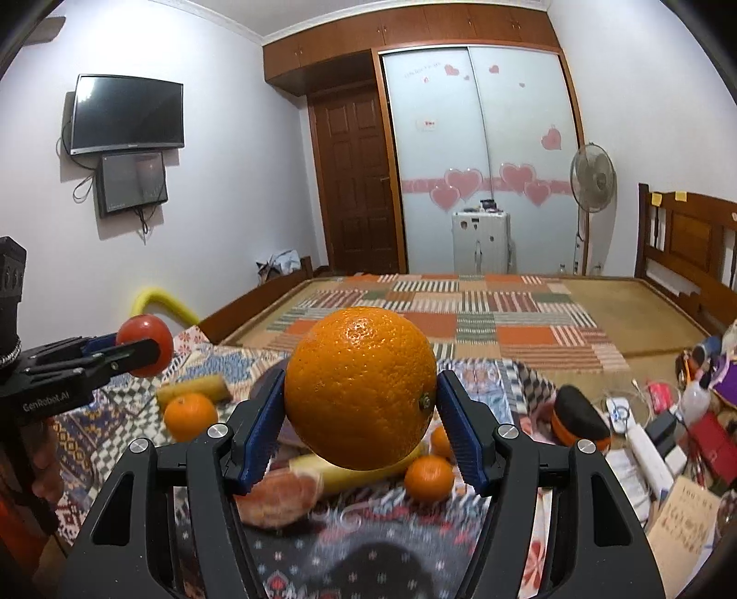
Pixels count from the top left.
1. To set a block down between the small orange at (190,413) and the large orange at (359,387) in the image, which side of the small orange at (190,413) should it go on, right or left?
Right
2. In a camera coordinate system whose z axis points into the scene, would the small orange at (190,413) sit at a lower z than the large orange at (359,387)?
No
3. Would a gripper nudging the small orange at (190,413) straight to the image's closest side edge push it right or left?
Left
